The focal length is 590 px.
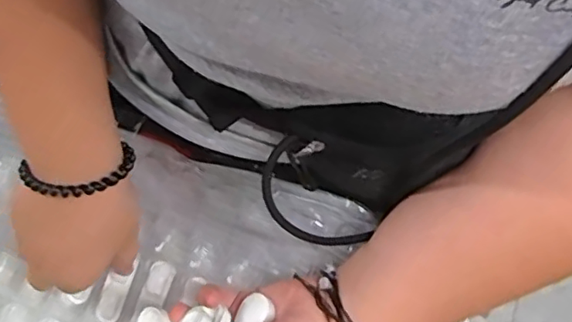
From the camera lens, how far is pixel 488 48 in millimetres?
212

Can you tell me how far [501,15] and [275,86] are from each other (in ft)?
0.464

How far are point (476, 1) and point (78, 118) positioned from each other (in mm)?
255

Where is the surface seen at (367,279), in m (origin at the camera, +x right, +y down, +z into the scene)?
(0.049, 0.073, 0.383)

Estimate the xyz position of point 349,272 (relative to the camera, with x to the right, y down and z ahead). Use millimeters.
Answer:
(39, 71, 396)

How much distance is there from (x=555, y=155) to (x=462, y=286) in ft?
0.303

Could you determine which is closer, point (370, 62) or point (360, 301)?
point (370, 62)

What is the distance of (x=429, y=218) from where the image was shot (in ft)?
1.212

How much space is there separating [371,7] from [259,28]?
51 mm

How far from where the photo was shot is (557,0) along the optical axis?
19.3 centimetres

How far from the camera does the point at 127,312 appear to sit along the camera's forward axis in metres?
0.472

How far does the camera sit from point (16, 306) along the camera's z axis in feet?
1.555

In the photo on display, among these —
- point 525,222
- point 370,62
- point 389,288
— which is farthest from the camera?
point 389,288

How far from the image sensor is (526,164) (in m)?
0.330

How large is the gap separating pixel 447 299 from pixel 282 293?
10.8 centimetres

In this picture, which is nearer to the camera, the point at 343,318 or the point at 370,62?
the point at 370,62

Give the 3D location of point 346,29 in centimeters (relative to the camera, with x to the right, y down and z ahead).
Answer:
(2.2, -4.9, 21.7)

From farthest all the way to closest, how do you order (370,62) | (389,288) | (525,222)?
(389,288)
(525,222)
(370,62)

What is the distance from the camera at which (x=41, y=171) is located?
35.3 centimetres

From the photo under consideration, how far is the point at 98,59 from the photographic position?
0.359m

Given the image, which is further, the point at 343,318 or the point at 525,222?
the point at 343,318

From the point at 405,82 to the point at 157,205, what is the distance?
0.285 metres

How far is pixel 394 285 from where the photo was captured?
37.4 centimetres
